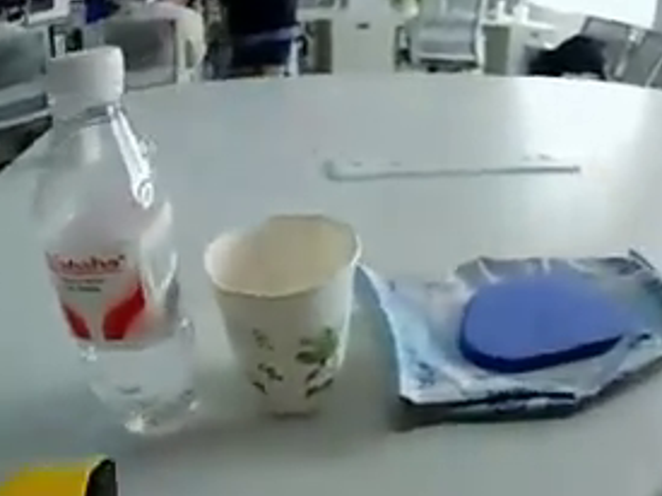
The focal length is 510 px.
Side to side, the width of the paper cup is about 57 millimetres.
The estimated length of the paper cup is 88 millimetres.
